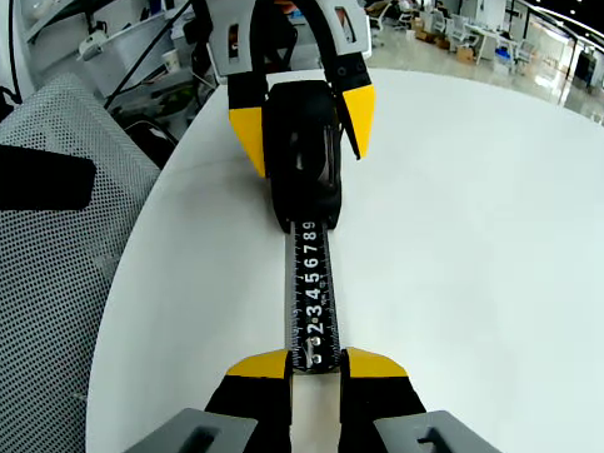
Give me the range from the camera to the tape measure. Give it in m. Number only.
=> 0.124
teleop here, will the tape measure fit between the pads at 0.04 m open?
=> Yes
